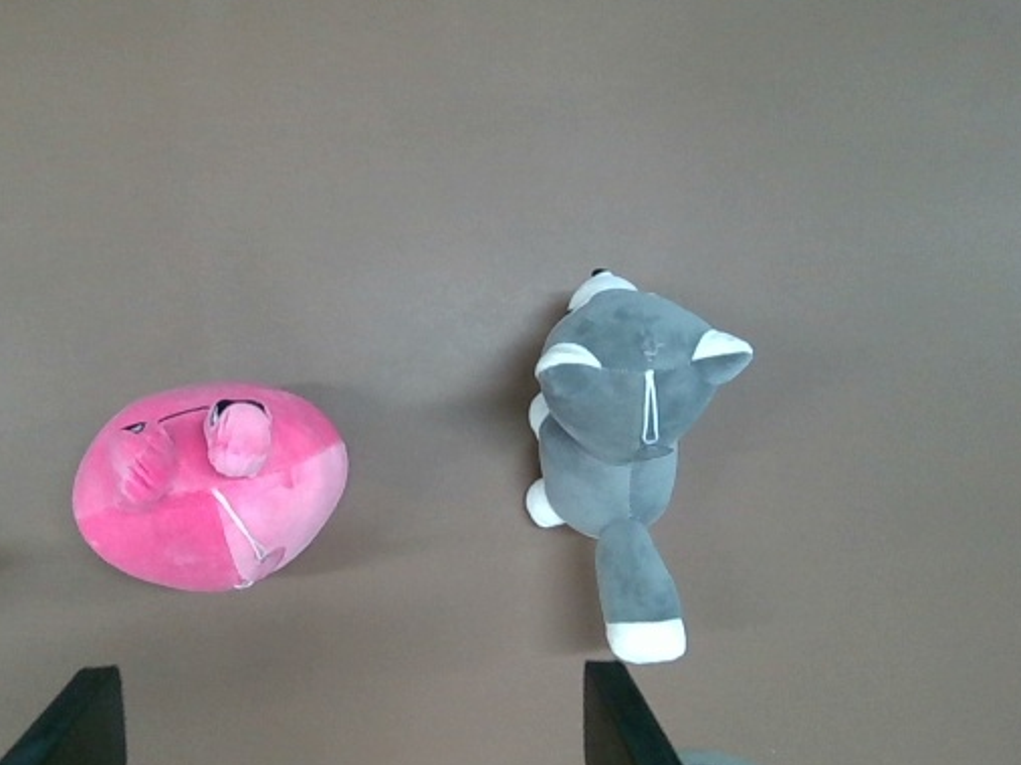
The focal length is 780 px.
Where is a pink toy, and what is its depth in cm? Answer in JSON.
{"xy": [210, 481], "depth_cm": 48.1}
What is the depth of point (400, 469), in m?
0.639
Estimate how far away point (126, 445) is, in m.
0.440
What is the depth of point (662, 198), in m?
0.649
